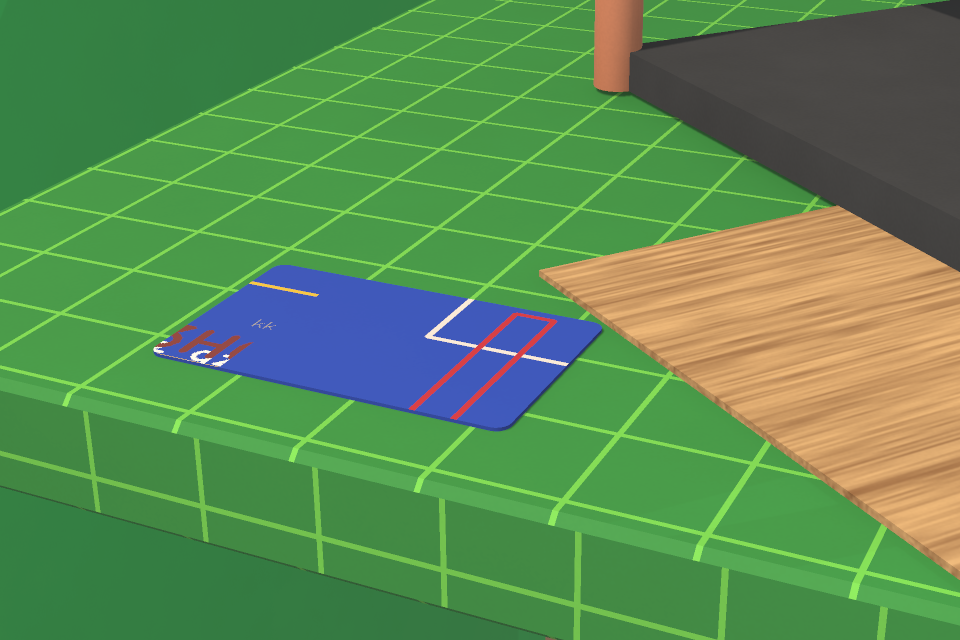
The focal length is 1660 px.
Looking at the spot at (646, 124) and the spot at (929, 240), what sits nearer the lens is the spot at (929, 240).
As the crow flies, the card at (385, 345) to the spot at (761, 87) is 17.7 cm.
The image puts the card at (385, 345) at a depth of 36.3 cm.
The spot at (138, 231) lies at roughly 42.8 cm from the camera.
